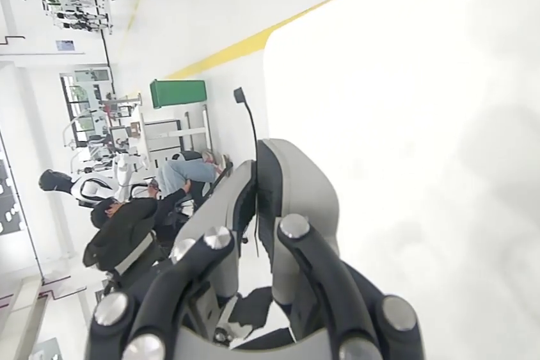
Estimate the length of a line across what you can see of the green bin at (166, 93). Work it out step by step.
True size ≈ 46.2 cm
Opposite edges: (151, 94), (205, 87)
Size in pixels = √((205 - 151)² + (94 - 87)²) = 54 px
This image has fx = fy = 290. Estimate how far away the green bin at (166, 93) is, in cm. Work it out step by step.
Distance from the camera = focal length · true size / size in pixels = 290 · 46.2 / 54 = 248.1 cm
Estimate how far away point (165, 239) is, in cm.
220.5
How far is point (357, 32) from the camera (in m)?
0.312
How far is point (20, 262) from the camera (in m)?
5.584
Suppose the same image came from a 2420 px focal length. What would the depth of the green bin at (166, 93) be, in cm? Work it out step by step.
Distance from the camera = focal length · true size / size in pixels = 2420 · 46.2 / 54 = 2070.4 cm
